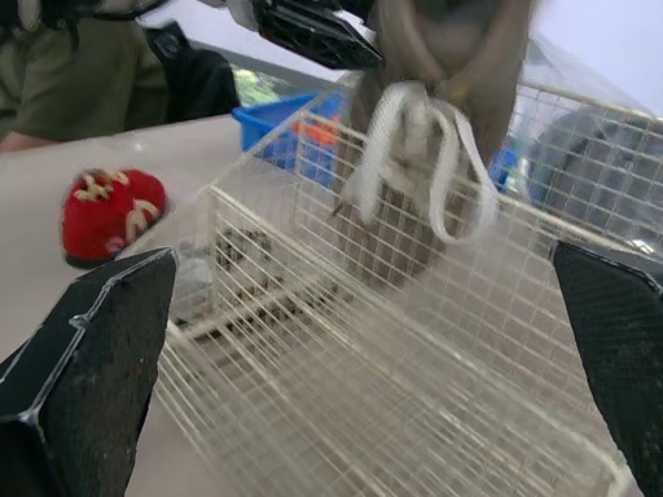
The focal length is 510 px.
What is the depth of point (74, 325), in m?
0.066
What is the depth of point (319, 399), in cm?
33.5
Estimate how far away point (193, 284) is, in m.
0.380
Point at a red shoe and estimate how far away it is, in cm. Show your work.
Location: (112, 207)
Opposite edges: (62, 219), (159, 219)
Span in the image = 159 - 62 = 97 px
Real span ~ 8.7 cm
Distance from the camera = focal length * real span / span in the image = 510 * 8.7 / 97 = 45.7 cm
